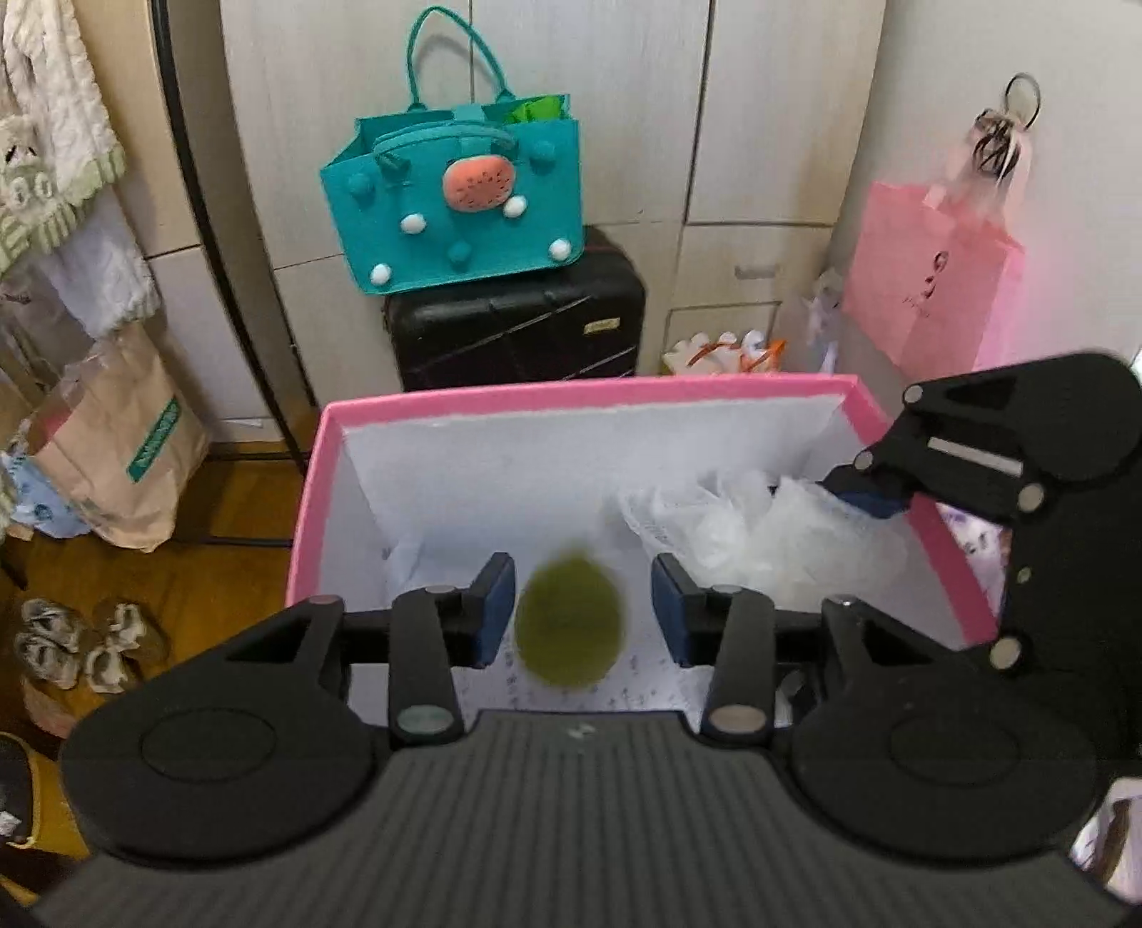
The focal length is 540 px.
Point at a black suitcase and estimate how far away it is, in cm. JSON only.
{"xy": [514, 330], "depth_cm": 67.5}
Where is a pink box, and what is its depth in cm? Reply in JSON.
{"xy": [571, 391], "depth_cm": 18.3}
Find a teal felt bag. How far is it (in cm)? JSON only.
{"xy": [476, 253], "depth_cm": 62.1}
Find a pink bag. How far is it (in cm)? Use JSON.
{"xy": [928, 285], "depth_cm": 63.5}
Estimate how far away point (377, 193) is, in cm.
52.2
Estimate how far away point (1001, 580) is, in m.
0.225
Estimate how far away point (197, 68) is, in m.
0.537
